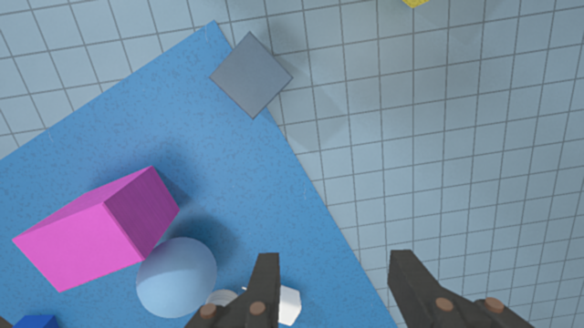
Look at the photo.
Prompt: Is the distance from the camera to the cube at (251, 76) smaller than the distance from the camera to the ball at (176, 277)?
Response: yes

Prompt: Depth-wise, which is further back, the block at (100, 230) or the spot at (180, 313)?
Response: the spot at (180, 313)

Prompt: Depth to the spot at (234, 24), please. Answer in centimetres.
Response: 21.2 centimetres

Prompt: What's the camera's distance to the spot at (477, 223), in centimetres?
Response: 28.3 centimetres

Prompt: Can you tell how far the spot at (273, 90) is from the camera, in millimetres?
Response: 188 millimetres

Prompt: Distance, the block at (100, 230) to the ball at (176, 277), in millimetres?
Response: 67 millimetres

